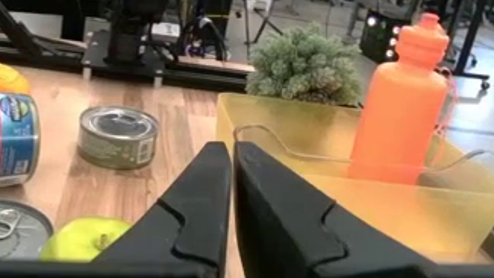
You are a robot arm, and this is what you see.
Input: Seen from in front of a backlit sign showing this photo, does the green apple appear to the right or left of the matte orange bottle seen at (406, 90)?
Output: Left
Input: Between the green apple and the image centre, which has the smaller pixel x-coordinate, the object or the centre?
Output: The object
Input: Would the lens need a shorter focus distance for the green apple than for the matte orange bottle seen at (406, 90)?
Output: Yes
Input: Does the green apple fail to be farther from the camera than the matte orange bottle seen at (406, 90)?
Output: Yes
